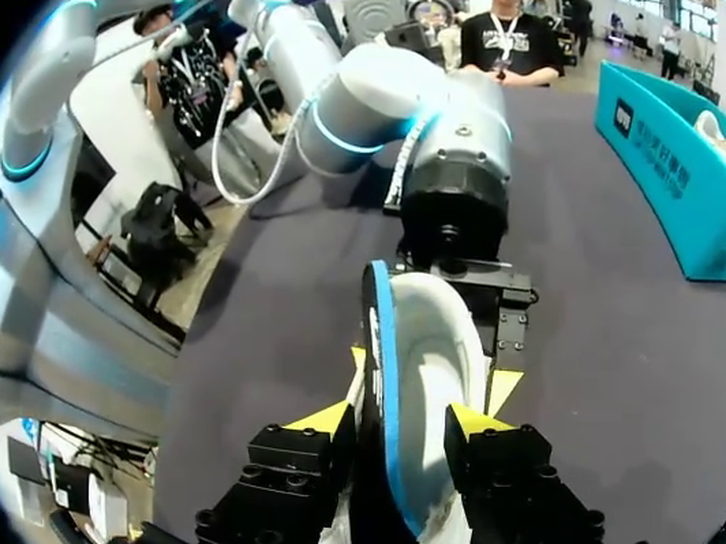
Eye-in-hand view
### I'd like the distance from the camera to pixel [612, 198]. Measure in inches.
It's about 10.2 inches away.

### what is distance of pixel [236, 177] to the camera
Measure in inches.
It's about 57.5 inches away.

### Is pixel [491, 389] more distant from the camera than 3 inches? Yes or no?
yes

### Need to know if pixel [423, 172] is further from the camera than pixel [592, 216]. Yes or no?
no

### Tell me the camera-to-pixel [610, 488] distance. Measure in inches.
4.1 inches.

